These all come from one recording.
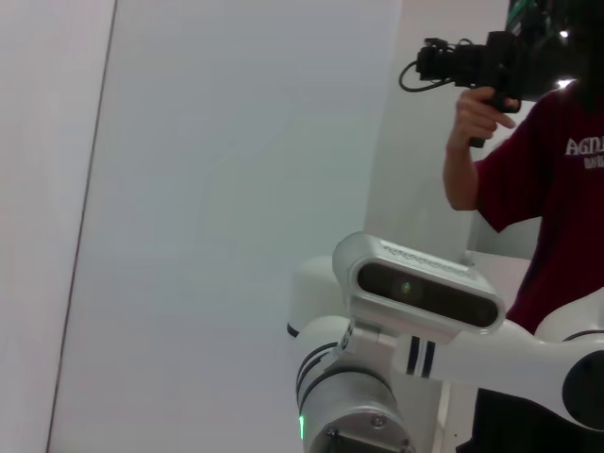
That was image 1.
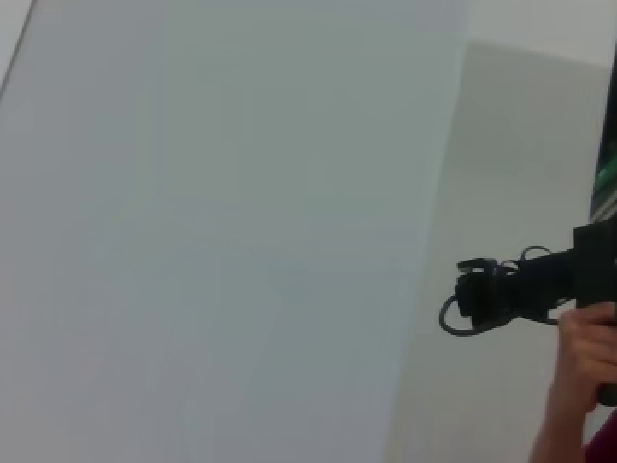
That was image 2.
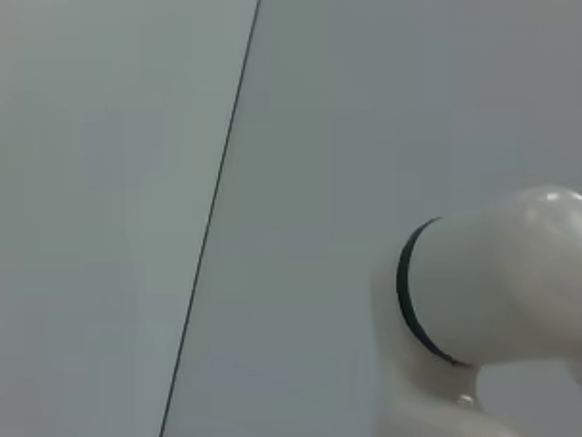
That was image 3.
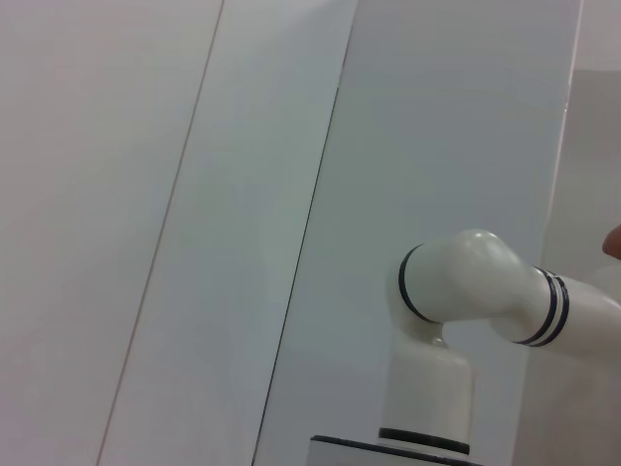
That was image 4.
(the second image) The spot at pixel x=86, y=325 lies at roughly 84cm from the camera.
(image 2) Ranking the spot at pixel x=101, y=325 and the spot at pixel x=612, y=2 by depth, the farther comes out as the spot at pixel x=612, y=2.
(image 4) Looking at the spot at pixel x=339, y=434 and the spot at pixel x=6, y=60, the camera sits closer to the spot at pixel x=6, y=60.
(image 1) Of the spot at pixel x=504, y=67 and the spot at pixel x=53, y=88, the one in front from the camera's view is the spot at pixel x=53, y=88.
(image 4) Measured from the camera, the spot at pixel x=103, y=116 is 60cm away.
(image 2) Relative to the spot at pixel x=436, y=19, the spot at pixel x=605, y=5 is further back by 121cm.
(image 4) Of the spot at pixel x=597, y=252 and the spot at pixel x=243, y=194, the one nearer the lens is the spot at pixel x=243, y=194.
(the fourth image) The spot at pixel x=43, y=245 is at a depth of 55cm.
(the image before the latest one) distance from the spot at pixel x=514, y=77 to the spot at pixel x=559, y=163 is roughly 9cm
